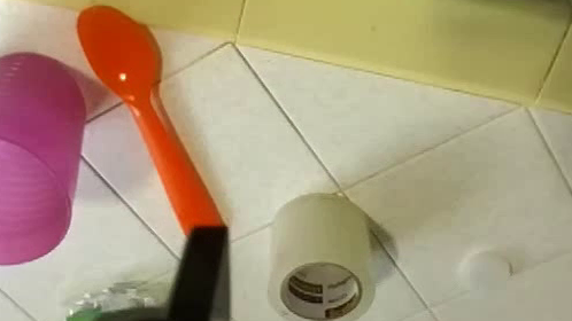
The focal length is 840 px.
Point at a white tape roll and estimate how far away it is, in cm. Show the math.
Location: (318, 289)
Edge pixels: (271, 260), (369, 260)
Apparent span = 369 - 271 = 98 px
Real span ≈ 5.1 cm
Distance = focal length · real span / apparent span = 840 · 5.1 / 98 = 43.7 cm
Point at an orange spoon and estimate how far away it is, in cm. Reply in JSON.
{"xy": [120, 48], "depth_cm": 39.9}
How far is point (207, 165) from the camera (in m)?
0.458
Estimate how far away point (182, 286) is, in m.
0.132
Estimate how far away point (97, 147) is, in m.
0.452
